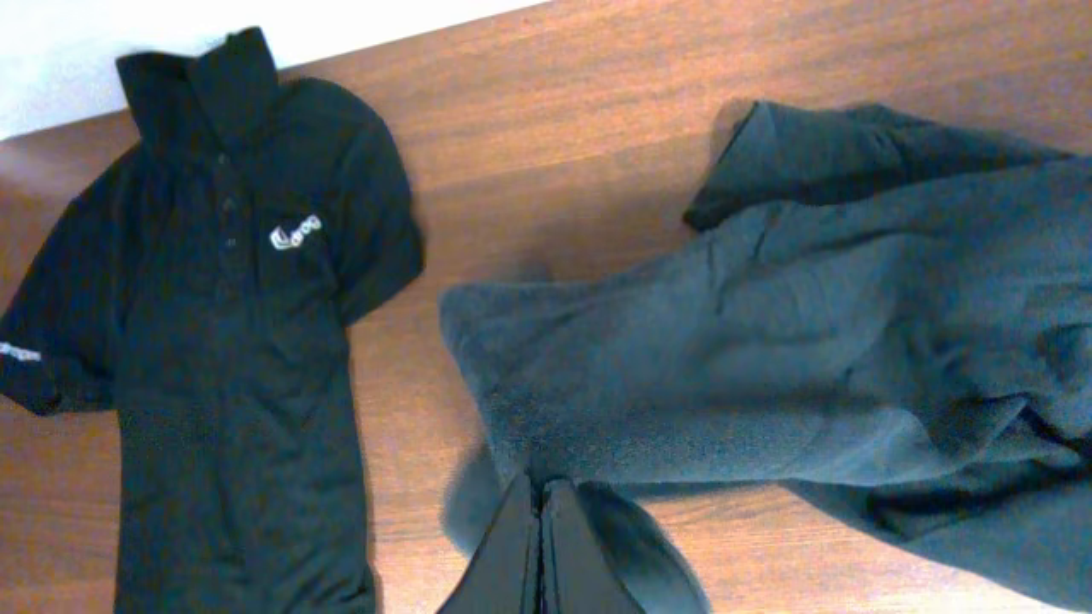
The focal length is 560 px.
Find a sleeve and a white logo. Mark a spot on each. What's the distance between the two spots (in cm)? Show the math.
Sleeve: at (377, 236), depth ≈ 43.4 cm
White logo: at (282, 239), depth ≈ 44.7 cm
Difference across the image ≈ 8.2 cm
Depth difference = 44.7 - 43.4 = 1.3 cm
Straight-line distance = sqrt(difference across the image^2 + depth difference^2) = sqrt(8.2^2 + 1.3^2) = 8.3 cm
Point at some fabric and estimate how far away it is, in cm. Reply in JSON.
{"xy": [843, 352], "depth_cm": 34.2}
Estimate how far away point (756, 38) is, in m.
0.426
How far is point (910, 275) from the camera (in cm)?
34.0
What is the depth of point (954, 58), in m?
0.395
